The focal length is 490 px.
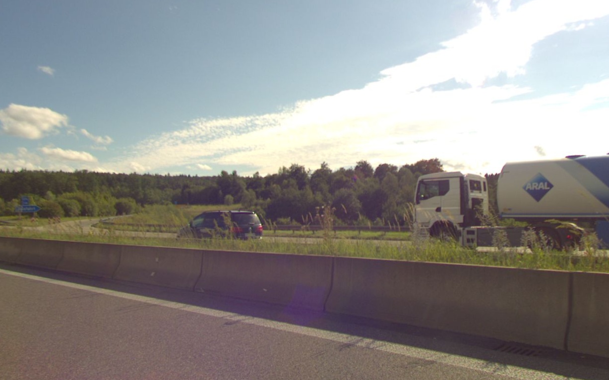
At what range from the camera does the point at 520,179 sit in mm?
17551

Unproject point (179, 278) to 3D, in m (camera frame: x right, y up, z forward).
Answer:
(-2.64, -1.82, 10.49)

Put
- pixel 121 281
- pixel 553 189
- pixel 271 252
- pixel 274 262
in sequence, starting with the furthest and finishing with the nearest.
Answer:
pixel 553 189
pixel 121 281
pixel 271 252
pixel 274 262

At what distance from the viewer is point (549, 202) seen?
15.9 meters

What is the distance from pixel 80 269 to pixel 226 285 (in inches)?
249

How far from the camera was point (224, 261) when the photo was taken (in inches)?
381

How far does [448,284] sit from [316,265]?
2.36 m

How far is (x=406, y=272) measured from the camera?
270 inches

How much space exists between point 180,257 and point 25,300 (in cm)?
295

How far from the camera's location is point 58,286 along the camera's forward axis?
1129 centimetres

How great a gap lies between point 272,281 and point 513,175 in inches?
470

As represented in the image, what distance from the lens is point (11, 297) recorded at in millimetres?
9792

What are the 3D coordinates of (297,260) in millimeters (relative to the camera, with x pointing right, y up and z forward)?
(-121, -1170, 8370)

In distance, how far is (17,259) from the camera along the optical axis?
17.2 metres

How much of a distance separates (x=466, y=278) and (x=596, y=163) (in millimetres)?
11657

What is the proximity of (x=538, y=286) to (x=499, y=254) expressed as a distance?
1.93m

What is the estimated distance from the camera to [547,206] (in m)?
16.2

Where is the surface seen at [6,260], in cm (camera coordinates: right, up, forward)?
(-1053, -244, 1771)

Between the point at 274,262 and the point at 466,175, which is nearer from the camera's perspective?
the point at 274,262

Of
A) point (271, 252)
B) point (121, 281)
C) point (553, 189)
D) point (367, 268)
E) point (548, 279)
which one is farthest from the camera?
point (553, 189)

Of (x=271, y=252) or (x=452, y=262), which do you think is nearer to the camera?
(x=452, y=262)

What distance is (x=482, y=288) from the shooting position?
6.14 m

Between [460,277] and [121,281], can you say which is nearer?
[460,277]
